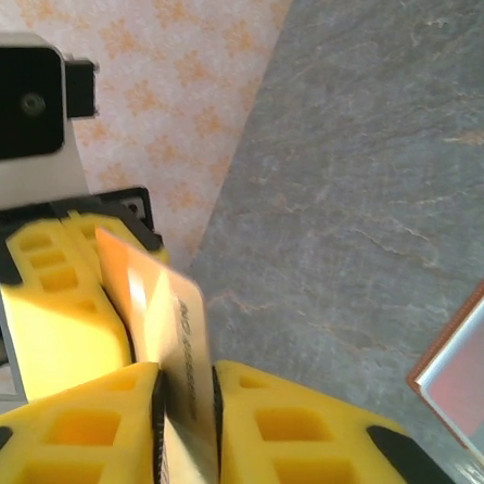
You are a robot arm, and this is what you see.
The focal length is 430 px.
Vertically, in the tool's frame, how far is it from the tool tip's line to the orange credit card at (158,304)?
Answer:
I'd say 20 millimeters up.
